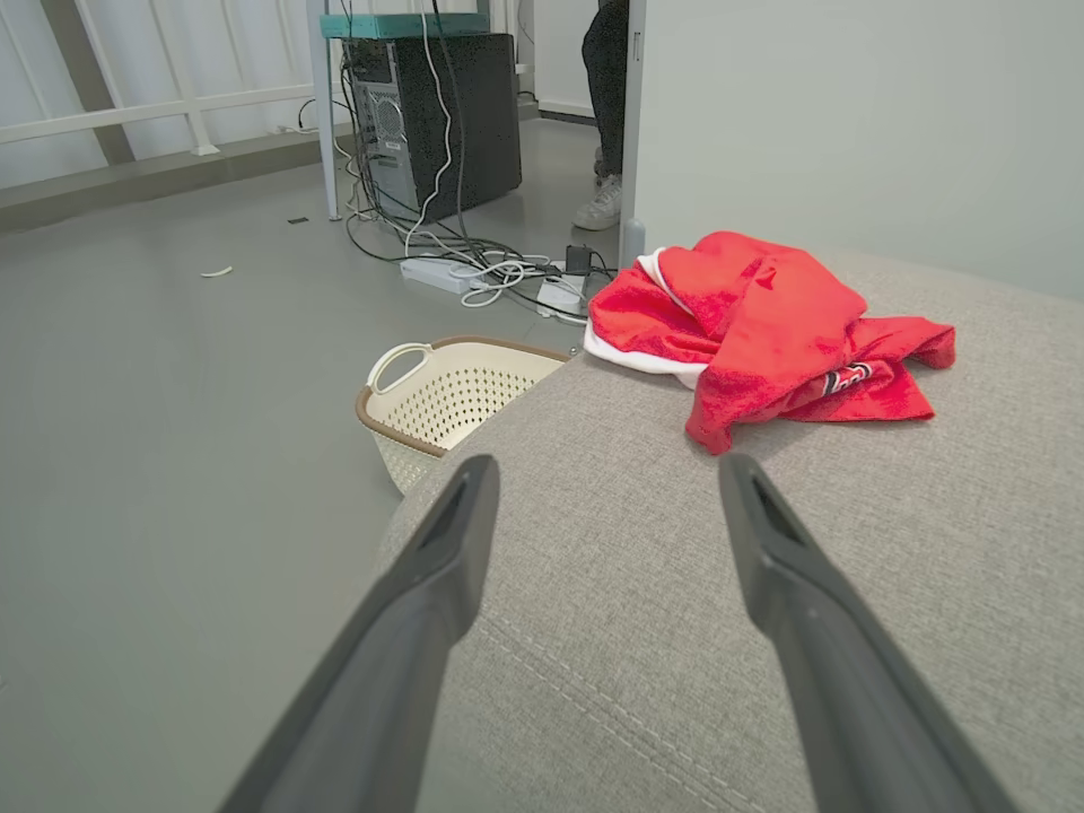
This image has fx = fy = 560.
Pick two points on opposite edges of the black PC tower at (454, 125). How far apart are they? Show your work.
Actual span ≈ 46.7 cm
Edges: (360, 131), (517, 122)
Apparent span = √((517 − 360)² + (131 − 122)²) = 157 px
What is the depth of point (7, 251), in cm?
149.0
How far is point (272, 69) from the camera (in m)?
1.950
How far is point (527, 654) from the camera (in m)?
0.211
